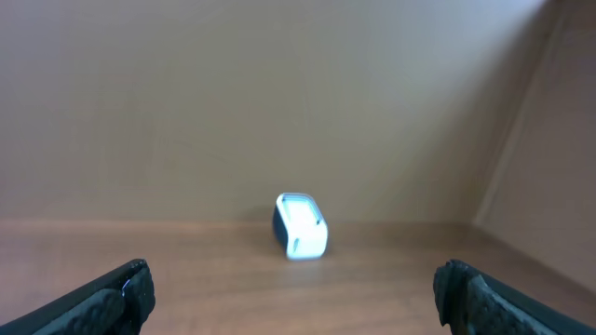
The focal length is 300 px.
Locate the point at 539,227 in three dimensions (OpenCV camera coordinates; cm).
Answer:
(71.8, 17.6, 89.2)

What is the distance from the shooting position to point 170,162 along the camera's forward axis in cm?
60.4

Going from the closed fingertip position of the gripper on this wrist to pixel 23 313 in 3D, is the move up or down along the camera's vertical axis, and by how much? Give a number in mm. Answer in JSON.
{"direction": "down", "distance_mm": 142}

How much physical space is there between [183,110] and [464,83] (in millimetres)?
735

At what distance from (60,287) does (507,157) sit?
1.186 m

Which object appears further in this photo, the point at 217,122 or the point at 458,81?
the point at 458,81

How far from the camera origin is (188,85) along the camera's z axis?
22.35 inches

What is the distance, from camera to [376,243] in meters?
0.753

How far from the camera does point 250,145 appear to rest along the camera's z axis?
0.658 m

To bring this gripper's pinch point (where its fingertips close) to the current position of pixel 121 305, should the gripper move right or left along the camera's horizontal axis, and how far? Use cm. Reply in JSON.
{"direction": "left", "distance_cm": 4.6}

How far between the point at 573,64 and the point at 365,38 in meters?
0.633

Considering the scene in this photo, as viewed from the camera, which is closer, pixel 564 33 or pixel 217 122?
pixel 217 122

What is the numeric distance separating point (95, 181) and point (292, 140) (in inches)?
15.76

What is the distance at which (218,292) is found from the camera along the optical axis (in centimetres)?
47.1

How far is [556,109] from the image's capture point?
2.825 ft

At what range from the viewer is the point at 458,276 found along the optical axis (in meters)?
0.087

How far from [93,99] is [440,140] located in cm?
84.6

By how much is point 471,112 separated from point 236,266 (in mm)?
786

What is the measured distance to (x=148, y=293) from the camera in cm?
9.4

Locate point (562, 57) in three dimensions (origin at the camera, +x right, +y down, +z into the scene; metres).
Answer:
(0.752, -0.317, 0.852)

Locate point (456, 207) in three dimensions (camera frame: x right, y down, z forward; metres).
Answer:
(0.527, 0.129, 1.006)

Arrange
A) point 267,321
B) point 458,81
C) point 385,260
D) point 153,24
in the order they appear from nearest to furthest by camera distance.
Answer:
point 267,321, point 153,24, point 385,260, point 458,81

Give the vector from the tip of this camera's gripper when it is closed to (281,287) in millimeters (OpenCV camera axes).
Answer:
(-29, 169, 420)

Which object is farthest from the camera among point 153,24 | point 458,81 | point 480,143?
point 480,143

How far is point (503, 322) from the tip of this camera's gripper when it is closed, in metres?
0.055

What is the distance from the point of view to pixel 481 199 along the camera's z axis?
1.045 meters

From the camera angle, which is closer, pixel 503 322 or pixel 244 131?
pixel 503 322
